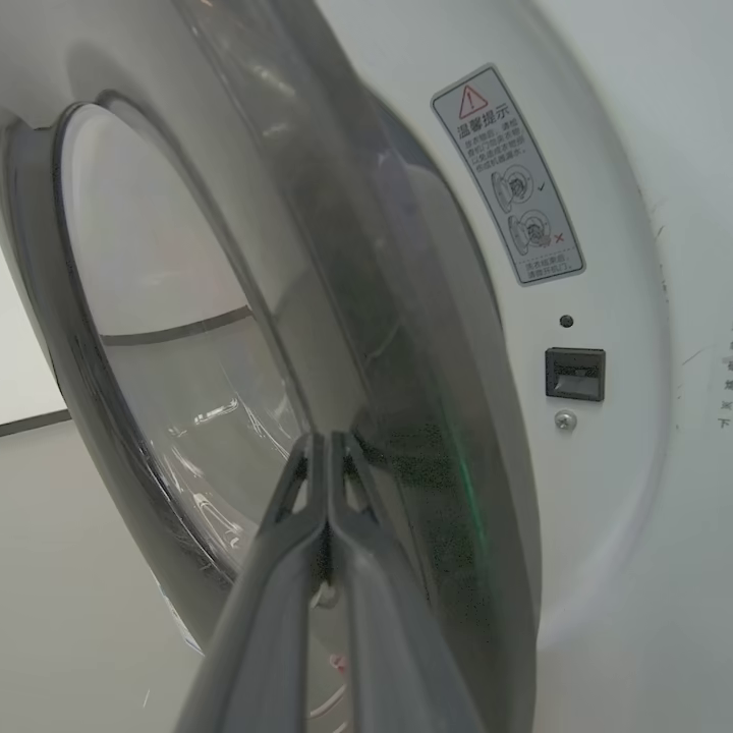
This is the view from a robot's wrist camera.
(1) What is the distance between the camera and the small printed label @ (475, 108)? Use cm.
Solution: roughly 18.1 centimeters
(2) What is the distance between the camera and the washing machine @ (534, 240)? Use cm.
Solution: roughly 18.5 centimeters
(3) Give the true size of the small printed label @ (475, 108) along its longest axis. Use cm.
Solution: roughly 8.0 centimeters
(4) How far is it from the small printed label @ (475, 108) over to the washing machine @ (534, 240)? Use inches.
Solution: roughly 2.1 inches
